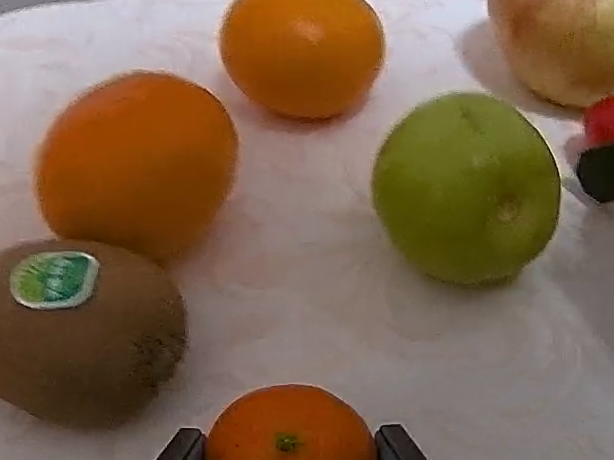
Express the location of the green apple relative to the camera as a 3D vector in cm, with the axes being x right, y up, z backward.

4.4, 2.4, -18.8

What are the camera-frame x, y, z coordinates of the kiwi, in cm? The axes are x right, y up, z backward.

-5.2, -1.2, -16.7

